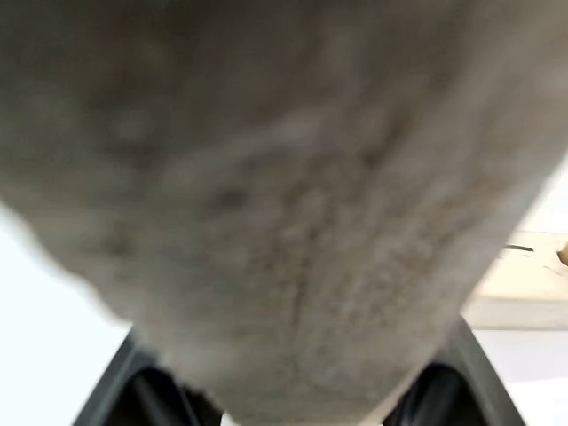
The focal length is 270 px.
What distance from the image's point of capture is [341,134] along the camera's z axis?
0.144ft

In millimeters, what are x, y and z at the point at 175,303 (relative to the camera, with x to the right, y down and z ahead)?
(-27, 18, 62)

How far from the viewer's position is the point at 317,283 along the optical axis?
0.198ft

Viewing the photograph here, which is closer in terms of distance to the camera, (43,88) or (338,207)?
(43,88)

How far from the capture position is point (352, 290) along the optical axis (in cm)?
6.1

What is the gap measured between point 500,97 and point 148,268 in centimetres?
7.6

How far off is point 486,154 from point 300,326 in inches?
2.06

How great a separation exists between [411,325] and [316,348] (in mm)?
24

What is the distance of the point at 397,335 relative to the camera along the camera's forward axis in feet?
0.222

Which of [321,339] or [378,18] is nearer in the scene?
[378,18]

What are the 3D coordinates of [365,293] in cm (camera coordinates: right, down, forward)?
(1.7, 1.5, 6.1)

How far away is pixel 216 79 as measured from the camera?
0.045 metres

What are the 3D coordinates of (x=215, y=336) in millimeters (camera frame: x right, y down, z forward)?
(-18, 27, 65)

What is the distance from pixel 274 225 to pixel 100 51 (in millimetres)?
38

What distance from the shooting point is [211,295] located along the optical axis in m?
0.061

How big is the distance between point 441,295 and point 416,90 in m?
0.045

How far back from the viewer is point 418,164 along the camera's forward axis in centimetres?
5.0

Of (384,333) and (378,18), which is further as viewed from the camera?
(384,333)

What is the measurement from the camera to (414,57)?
4.6 centimetres

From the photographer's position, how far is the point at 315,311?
0.207 feet

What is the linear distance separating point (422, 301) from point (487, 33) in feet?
0.176
